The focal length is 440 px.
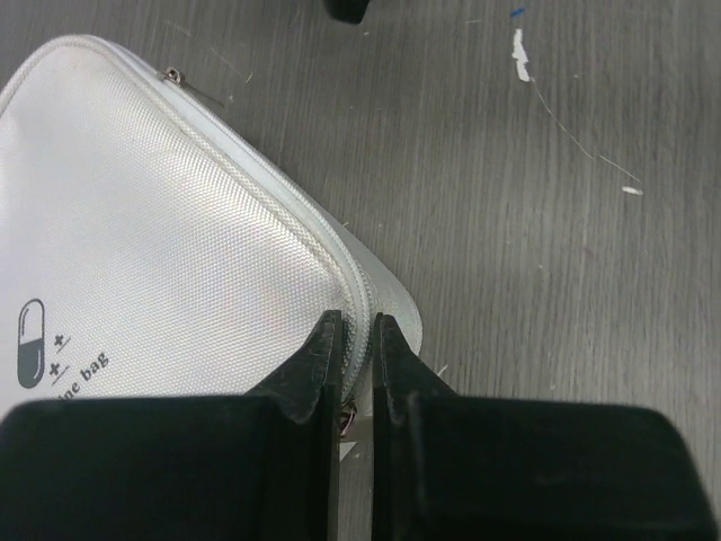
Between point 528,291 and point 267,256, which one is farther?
point 528,291

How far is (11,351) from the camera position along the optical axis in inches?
7.84

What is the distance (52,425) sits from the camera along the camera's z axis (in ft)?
0.109

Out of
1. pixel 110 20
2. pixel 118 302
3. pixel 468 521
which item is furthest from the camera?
pixel 110 20

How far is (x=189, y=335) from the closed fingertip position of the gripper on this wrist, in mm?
64

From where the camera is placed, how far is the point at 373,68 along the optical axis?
258 millimetres

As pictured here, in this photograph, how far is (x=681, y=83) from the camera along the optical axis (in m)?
0.206

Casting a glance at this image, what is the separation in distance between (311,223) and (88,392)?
11.9 cm

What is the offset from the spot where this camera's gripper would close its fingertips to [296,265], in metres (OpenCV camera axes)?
(-0.020, -0.019, 0.002)

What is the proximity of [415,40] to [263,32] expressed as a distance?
4.14 inches

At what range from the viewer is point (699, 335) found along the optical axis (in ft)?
0.615

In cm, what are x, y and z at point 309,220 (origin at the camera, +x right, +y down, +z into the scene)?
(-1.8, -1.8, 15.1)

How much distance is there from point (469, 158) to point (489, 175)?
0.57 inches

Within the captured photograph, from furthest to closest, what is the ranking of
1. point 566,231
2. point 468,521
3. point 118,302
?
1. point 566,231
2. point 118,302
3. point 468,521

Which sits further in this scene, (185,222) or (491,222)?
(491,222)

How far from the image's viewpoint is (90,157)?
0.618ft

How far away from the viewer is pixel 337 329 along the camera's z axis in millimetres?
126

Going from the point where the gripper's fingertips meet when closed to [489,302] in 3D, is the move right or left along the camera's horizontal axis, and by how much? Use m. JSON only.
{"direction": "right", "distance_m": 0.065}

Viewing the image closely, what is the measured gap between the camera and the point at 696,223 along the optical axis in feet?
0.637

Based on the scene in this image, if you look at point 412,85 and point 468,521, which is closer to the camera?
point 468,521

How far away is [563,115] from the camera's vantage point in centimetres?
22.0

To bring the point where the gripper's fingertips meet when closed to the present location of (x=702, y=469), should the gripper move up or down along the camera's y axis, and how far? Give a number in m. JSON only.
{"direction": "down", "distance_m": 0.064}

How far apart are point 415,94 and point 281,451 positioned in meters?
0.240

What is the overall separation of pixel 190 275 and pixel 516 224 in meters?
0.153

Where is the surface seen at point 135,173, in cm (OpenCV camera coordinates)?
(-9.2, -4.1, 17.8)

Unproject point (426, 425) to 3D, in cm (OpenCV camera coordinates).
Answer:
(0.5, 1.2, 3.4)

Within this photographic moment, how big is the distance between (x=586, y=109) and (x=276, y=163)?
0.563 ft
